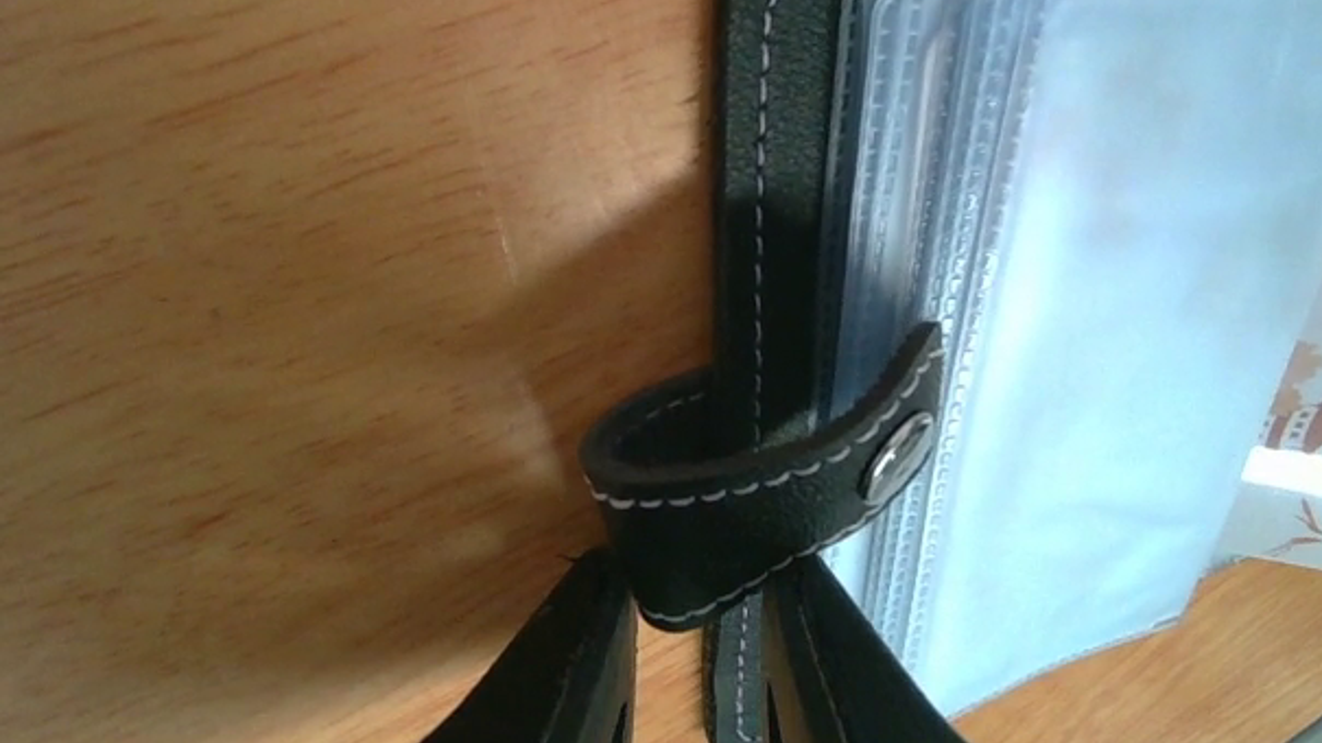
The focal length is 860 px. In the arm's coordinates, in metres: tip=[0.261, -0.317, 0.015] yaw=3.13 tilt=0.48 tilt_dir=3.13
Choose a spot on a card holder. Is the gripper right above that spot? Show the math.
Card holder: pixel (735, 427)
Spot straight below the gripper: (676, 561)
Offset right in the image ≈ 0.004 m
Offset up in the image ≈ 0.022 m
Image right, in the arm's axes = (cos(yaw), sin(yaw)) = (cos(3.13), sin(3.13)) = (-1.000, 0.012)
Image up, in the arm's axes = (-sin(yaw), cos(yaw)) = (-0.012, -1.000)
Move = offset right × image right + offset up × image up = 0.004 × (-1.000, 0.012) + 0.022 × (-0.012, -1.000) = (-0.004, -0.022) m
New position = tip + move = (0.261, -0.317) + (-0.004, -0.022) = (0.257, -0.339) m
Distance to move = √((-0.004)² + (-0.022)²) = 0.022 m
Lined up (within 0.02 m)? 0.022 ≥ 0.02, so no
